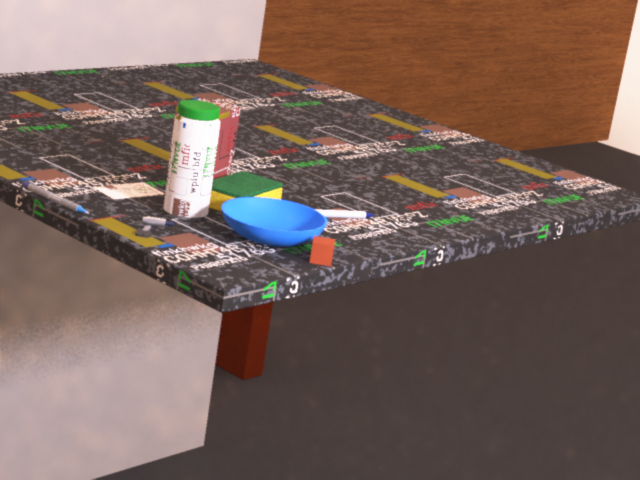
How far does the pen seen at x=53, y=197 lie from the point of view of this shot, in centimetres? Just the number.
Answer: 205
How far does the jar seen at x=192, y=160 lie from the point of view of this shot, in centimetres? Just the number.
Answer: 203
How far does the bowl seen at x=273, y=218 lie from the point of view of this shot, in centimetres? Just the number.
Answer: 209
